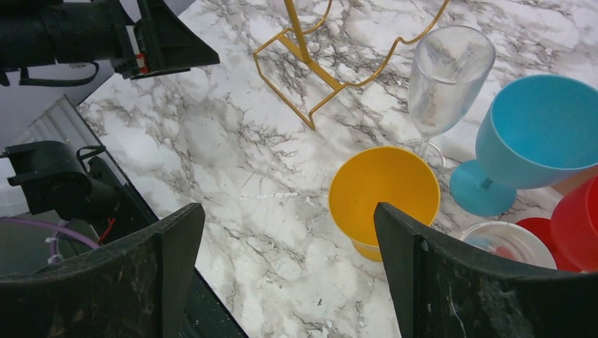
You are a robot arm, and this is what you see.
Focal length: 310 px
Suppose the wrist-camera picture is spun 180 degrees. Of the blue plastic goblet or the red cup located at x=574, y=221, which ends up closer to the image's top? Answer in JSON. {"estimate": "the red cup"}
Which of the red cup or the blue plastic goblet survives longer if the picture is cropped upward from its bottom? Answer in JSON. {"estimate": "the blue plastic goblet"}
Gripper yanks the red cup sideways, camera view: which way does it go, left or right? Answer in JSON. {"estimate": "left"}
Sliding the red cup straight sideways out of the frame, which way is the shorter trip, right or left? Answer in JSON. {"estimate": "right"}
